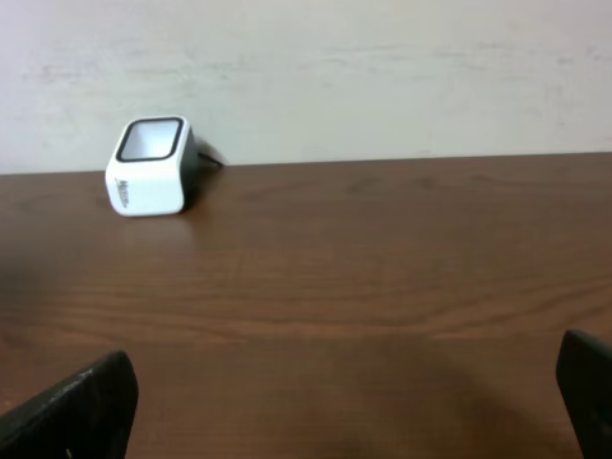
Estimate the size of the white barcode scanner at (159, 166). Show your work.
Real span ~ 10.3 cm
Endpoints: (107, 166), (196, 166)
Span in the image = 196 - 107 = 89 px
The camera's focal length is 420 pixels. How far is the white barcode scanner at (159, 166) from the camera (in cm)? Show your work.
Depth = focal length * real span / span in the image = 420 * 10.3 / 89 = 48.6 cm
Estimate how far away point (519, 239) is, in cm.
41.7
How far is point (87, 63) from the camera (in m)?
0.546
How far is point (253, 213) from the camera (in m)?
0.489
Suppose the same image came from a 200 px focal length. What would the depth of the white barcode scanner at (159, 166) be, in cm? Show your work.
Depth = focal length * real span / span in the image = 200 * 10.3 / 89 = 23.1 cm
